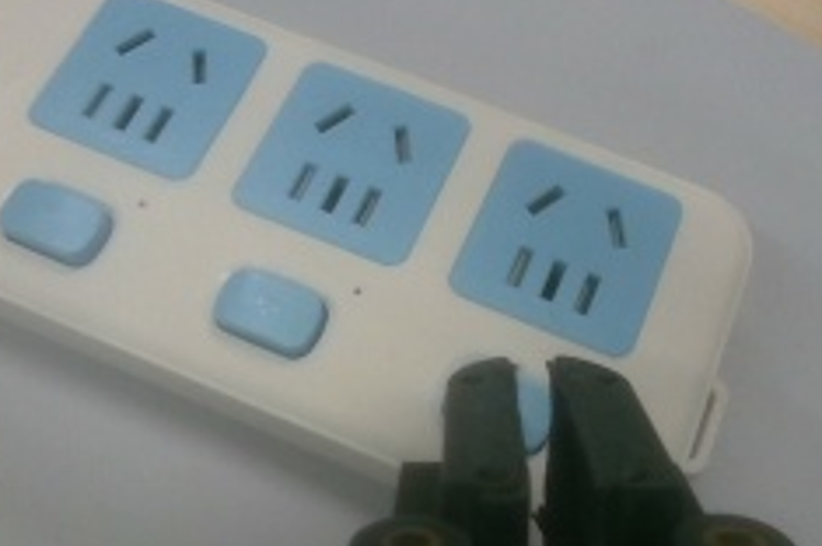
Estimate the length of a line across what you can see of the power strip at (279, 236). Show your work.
Physical span: about 7.3 cm
Edges: (215, 405), (350, 52)
Span in pixels = sqrt((350 - 215)^2 + (405 - 52)^2) = 378 px
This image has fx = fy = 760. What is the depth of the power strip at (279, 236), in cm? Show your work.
Distance = focal length * physical span / span in pixels = 760 * 7.3 / 378 = 14.7 cm
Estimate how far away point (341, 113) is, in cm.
14.3
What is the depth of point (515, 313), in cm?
13.3
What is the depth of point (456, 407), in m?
0.091
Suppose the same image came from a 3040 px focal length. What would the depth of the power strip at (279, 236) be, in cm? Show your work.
Distance = focal length * physical span / span in pixels = 3040 * 7.3 / 378 = 58.7 cm
